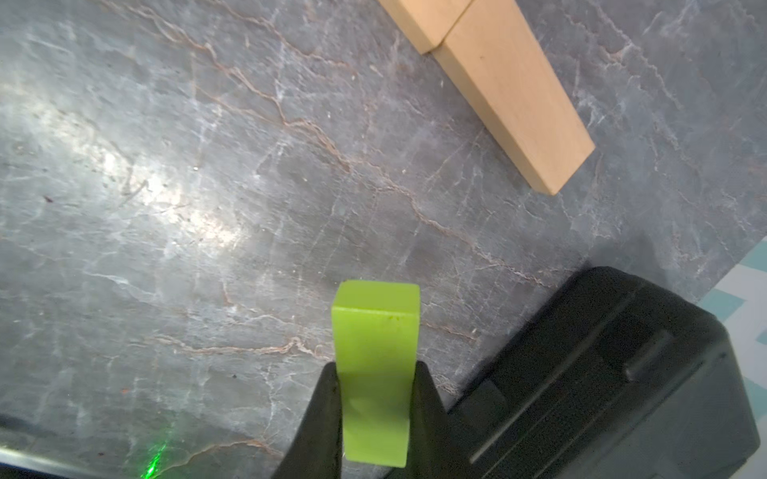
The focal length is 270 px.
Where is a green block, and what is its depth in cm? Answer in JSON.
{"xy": [376, 310], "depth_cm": 7.5}
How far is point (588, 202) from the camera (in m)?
0.163
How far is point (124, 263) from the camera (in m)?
0.111
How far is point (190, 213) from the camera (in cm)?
11.1
